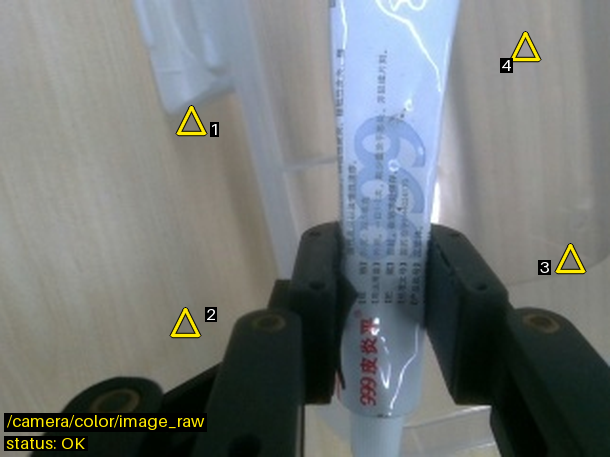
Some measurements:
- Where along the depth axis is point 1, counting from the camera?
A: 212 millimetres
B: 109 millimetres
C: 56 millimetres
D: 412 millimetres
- A
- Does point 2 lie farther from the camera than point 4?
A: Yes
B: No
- A
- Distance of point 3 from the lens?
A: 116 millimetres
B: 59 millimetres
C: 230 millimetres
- C
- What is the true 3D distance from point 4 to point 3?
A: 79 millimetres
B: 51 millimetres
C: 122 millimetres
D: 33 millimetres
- C
